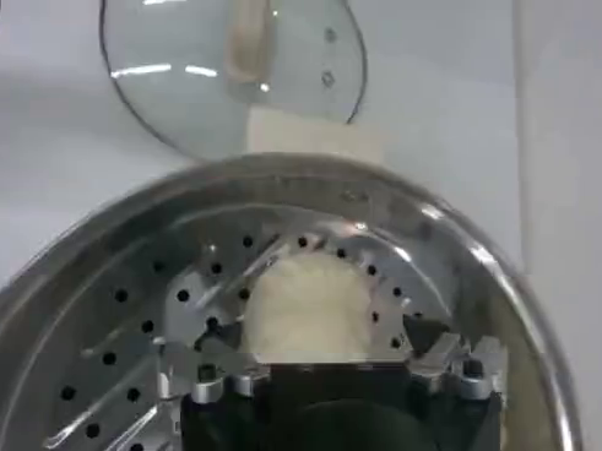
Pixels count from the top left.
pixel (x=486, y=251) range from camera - 208 mm
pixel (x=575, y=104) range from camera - 472 mm
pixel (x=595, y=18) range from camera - 485 mm
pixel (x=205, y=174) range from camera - 175 mm
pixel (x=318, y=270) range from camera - 216 mm
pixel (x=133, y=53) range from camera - 409 mm
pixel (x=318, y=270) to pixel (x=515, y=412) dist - 141 mm
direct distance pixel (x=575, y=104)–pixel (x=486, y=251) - 385 mm
